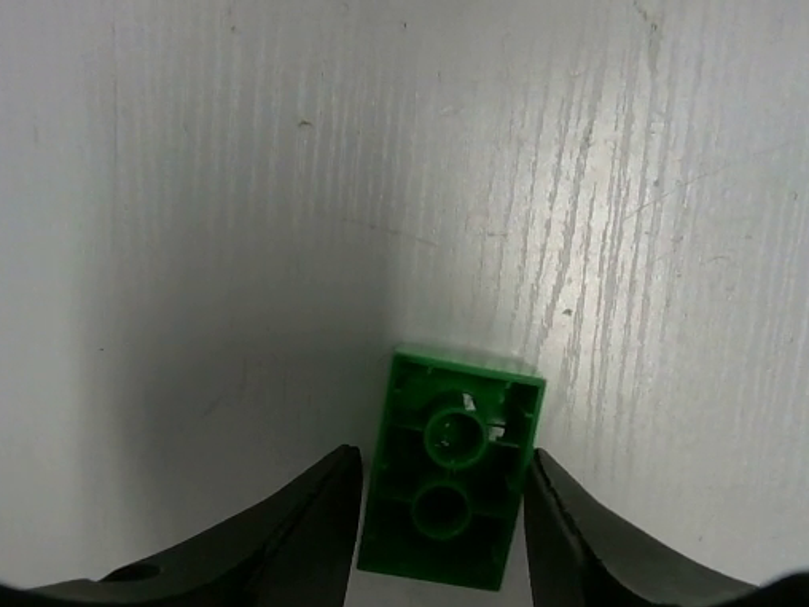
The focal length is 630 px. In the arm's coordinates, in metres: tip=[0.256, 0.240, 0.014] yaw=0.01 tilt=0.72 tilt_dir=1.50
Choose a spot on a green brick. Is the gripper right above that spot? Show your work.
Green brick: pixel (449, 446)
Spot straight below the gripper: (440, 461)
Offset right in the picture ≈ 0.001 m
Offset up in the picture ≈ 0.008 m
Picture right, in the arm's axes = (cos(yaw), sin(yaw)) = (cos(0.01), sin(0.01)) = (1.000, 0.010)
Picture up, in the arm's axes = (-sin(yaw), cos(yaw)) = (-0.010, 1.000)
Move = offset right × picture right + offset up × picture up = 0.001 × (1.000, 0.010) + 0.008 × (-0.010, 1.000) = (0.001, 0.008) m
New position = tip + move = (0.256, 0.240) + (0.001, 0.008) = (0.257, 0.248) m
Length of the move = √(0.001² + 0.008²) = 0.008 m
Lined up (within 0.02 m)? 0.008 < 0.02, so yes
